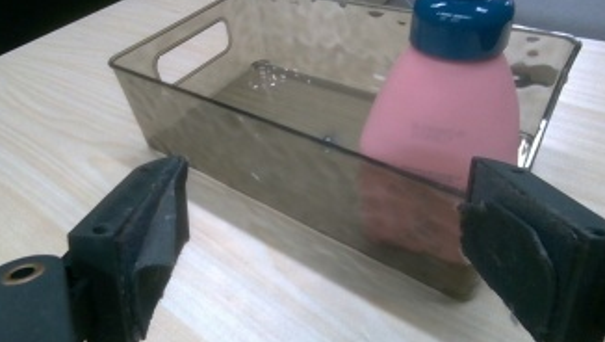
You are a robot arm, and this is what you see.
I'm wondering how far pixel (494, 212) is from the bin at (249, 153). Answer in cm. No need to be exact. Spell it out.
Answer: sixteen centimetres
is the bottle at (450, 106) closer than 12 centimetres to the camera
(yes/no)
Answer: no
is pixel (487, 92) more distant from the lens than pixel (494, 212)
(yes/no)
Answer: yes
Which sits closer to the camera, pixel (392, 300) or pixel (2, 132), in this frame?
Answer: pixel (392, 300)
